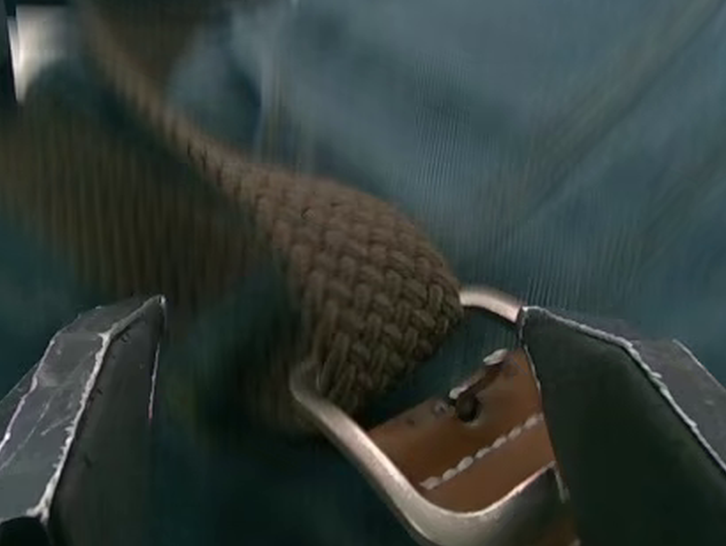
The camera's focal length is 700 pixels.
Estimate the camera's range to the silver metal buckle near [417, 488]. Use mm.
Its depth is about 92 mm.
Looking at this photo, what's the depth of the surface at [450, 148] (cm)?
It's about 17.8 cm away.
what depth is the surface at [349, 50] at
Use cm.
The camera is 21.1 cm from the surface at [349, 50].
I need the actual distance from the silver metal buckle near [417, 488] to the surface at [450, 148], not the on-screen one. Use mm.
Approximately 106 mm.
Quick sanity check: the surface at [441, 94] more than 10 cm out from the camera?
yes
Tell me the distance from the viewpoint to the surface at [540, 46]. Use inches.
About 8.2 in.
